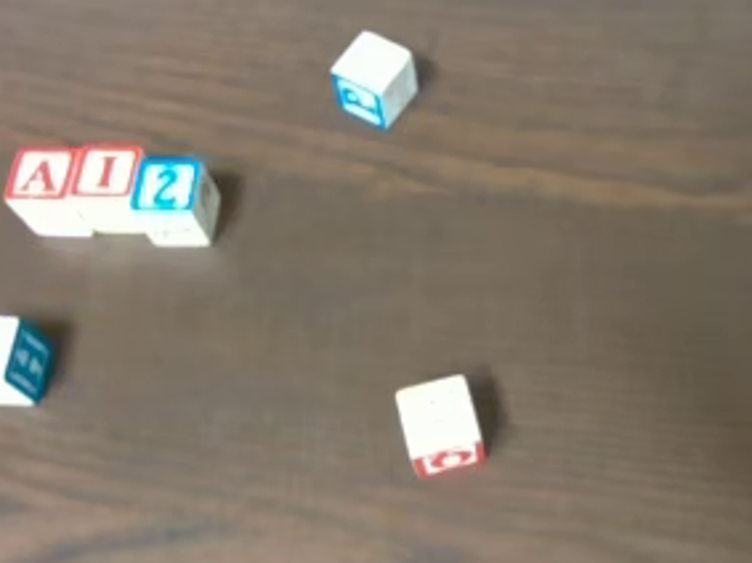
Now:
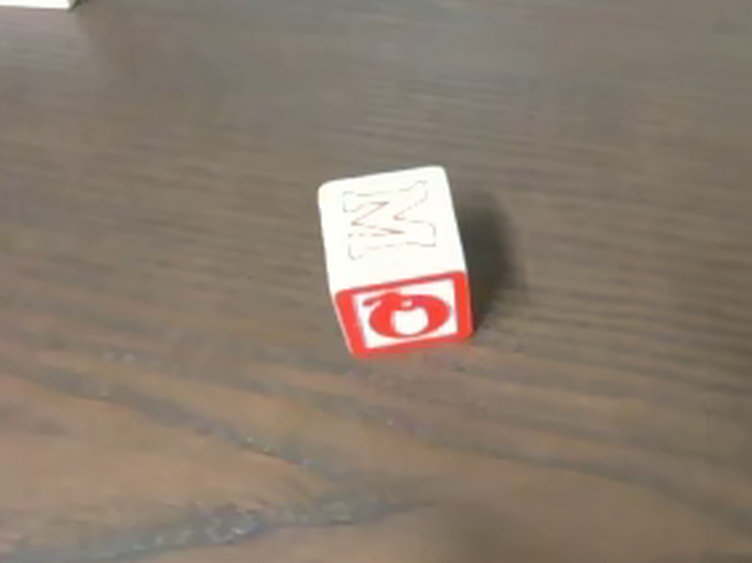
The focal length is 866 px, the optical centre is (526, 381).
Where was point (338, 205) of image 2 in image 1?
[408, 403]
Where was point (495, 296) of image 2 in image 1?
[495, 434]
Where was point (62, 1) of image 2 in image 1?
[204, 241]
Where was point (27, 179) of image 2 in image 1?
[211, 374]
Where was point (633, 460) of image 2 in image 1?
[577, 528]
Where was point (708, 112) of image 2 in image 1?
[616, 298]
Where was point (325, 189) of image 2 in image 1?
[399, 393]
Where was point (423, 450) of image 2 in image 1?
[464, 530]
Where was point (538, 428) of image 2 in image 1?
[525, 513]
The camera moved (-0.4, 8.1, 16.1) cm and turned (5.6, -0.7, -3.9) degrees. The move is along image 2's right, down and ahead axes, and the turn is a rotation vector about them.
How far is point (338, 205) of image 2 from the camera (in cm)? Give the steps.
Same point in image 1: (408, 403)
Lens distortion: small
Without the rotation = (408, 403) rotated by (-5.6, 0.7, 3.9) degrees = (414, 480)
Disparity in y = 480 - 205 = 275 px
Pixels from centre = 480 - 381 = 99 px
Depth = (focal length * move down - pixels from centre * move ahead) / disparity = (866 * 8.1 - 99 * 16.1) / 275 = (7014.6 - 1593.9) / 275 = 5420.7 / 275 = 19.7 cm
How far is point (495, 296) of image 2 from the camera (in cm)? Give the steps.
Same point in image 1: (495, 434)
Lens distortion: small
Without the rotation = (495, 434) rotated by (-5.6, 0.7, 3.9) degrees = (499, 518)
Disparity in y = 518 - 296 = 222 px
Pixels from centre = 518 - 381 = 137 px
Depth = (focal length * move down - pixels from centre * move ahead) / disparity = (866 * 8.1 - 137 * 16.1) / 222 = (7014.6 - 2205.7) / 222 = 4808.9 / 222 = 21.7 cm
